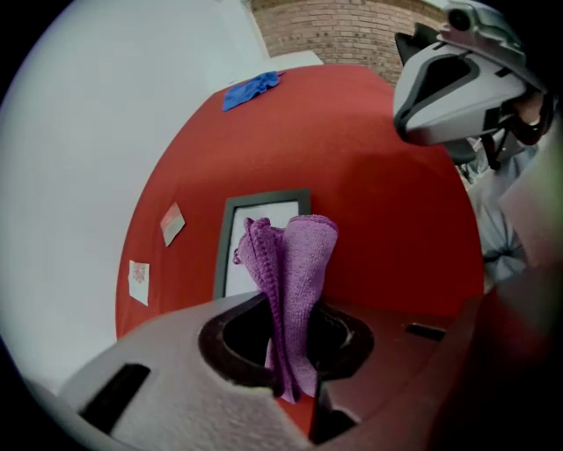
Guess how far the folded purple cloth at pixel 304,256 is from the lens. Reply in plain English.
Estimated at 8.5 cm.
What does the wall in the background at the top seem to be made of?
Brick
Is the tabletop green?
No, it's red.
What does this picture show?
A gripper holds a purple cloth above a red table with a gray-framed white panel, a blue cloth and two small pieces of paper or packets on it, while another gripper device is visible at the upper right.
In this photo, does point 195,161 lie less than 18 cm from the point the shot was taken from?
Nope.
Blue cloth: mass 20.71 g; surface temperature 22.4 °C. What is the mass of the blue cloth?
The blue cloth has a mass of 20.71 g.
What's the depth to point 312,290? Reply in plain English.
Somewhere near 7.6 cm.
